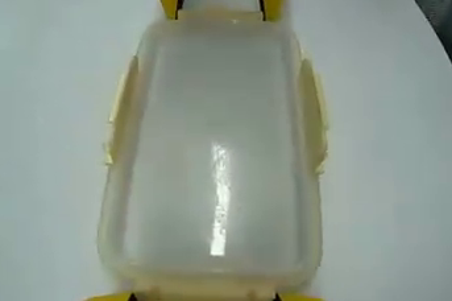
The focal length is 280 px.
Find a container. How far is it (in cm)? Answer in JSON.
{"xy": [212, 219], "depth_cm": 13.8}
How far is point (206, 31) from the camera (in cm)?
18.8
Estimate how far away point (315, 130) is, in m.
0.15
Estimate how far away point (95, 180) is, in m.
0.15
